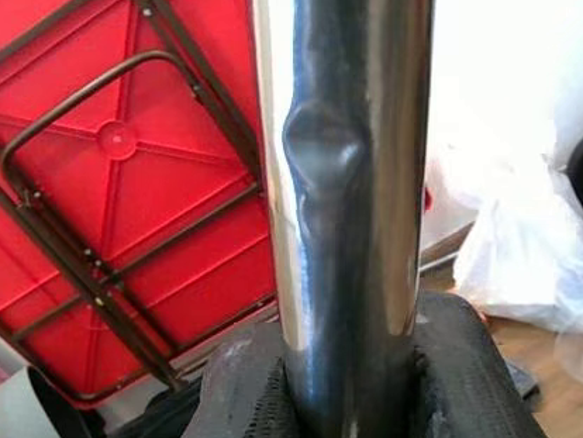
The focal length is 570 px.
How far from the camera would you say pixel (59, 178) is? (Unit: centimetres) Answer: Roughly 101.2 cm.
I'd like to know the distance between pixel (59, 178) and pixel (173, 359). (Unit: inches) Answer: It's about 17.0 in.
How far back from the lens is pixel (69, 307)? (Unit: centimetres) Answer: Close to 111.3 cm.
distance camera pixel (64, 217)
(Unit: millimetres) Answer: Its depth is about 1034 mm.
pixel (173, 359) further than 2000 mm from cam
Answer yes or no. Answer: No.
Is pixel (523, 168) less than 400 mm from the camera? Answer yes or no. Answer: No.
